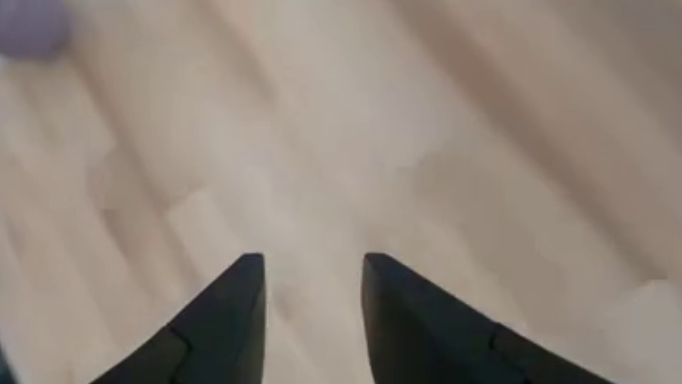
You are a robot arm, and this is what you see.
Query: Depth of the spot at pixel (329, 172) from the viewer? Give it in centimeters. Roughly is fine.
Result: Approx. 45 centimeters.
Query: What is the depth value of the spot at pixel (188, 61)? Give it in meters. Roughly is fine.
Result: Approx. 0.48 meters.
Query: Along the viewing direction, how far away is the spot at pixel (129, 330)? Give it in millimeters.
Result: Approx. 463 millimeters.
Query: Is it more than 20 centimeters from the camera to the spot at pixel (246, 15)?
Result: Yes.
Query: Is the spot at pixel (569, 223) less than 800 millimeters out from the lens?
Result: Yes.
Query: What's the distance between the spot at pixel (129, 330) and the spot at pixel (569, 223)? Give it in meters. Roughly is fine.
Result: Approx. 0.35 meters.
